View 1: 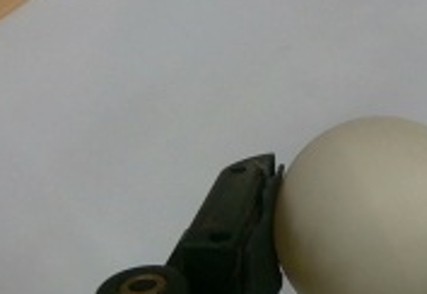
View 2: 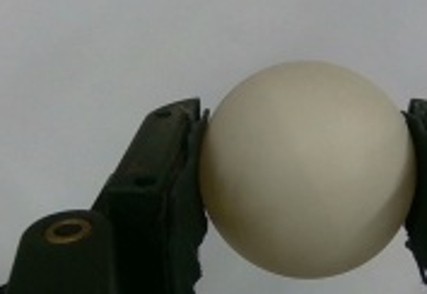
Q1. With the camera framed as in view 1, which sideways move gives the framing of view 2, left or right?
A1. right

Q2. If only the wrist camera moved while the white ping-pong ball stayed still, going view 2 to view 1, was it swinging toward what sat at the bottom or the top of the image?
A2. the top

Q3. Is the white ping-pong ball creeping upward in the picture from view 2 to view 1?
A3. no

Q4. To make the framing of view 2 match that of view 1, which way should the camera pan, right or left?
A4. left

